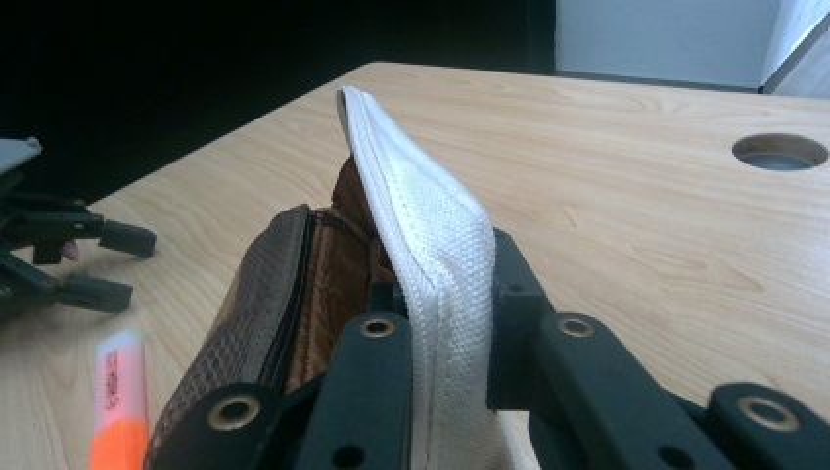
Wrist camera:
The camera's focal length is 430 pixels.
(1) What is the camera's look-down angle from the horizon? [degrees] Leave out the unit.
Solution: 37
